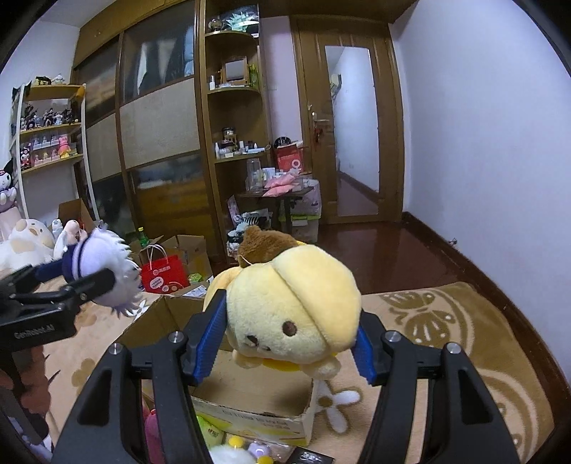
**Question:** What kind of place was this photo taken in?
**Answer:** It is a room indoors with a dark brown floor, a tan rug, tall wardrobes and shelves.

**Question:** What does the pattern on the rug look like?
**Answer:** The tan rug has a winding, swirly pattern with a darker border along its edge.

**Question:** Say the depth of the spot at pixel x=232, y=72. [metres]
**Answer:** About 1.15 metres

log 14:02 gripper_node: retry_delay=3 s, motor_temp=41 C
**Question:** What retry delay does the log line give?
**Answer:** 3 s

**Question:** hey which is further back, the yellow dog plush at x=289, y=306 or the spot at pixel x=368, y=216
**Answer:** The spot at pixel x=368, y=216

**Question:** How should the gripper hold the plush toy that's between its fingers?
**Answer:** Gently but firmly, without crushing it

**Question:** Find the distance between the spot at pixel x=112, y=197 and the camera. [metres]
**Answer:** About 1.41 metres

